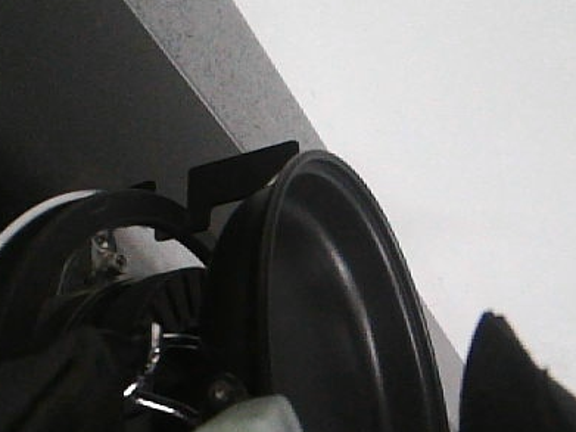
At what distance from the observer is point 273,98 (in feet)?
1.48

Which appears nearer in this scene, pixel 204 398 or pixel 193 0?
pixel 204 398

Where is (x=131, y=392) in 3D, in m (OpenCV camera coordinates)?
(-0.036, 0.041, 0.167)

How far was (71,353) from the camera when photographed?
10.0cm

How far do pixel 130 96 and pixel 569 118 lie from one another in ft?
1.01

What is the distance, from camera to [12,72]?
24.5cm

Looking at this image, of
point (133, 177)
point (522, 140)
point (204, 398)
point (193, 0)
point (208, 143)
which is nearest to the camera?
point (204, 398)

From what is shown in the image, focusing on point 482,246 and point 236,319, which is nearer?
point 236,319

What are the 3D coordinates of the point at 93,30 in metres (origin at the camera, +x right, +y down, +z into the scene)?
(-0.077, -0.074, 0.292)

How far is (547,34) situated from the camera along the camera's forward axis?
1.410ft

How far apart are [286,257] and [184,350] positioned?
0.07 metres

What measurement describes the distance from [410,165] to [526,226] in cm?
12.0

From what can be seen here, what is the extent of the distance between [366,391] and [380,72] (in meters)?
0.24

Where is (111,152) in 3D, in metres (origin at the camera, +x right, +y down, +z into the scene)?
(-0.069, -0.025, 0.284)

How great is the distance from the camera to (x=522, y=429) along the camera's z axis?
0.09 metres

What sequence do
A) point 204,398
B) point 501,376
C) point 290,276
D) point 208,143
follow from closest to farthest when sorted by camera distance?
point 501,376, point 204,398, point 290,276, point 208,143

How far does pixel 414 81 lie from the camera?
468 millimetres

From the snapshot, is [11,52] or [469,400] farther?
[11,52]

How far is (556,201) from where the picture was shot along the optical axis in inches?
21.62

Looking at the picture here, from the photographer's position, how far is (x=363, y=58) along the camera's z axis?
0.46m

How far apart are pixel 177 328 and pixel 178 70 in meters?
0.17

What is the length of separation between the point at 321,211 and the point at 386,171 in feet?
0.94

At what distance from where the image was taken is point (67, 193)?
0.24m
